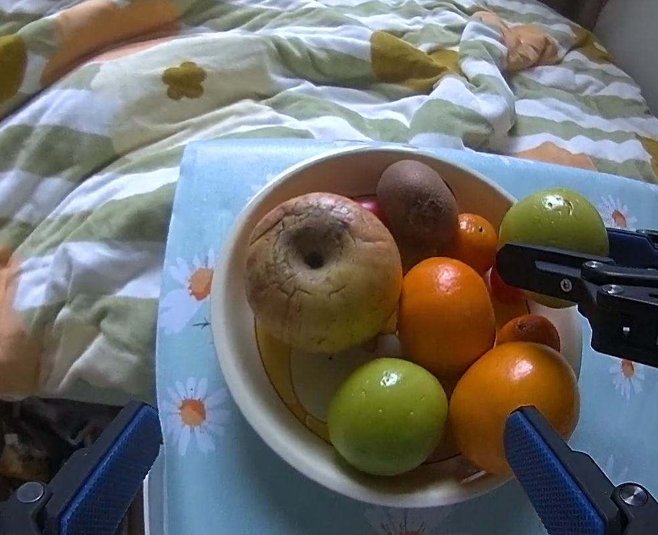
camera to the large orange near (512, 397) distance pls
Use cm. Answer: 13.7 cm
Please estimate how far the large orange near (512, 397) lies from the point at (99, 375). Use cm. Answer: 40.0 cm
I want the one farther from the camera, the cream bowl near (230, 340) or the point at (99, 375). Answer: The point at (99, 375)
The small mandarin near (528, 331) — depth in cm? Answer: 17.7 cm
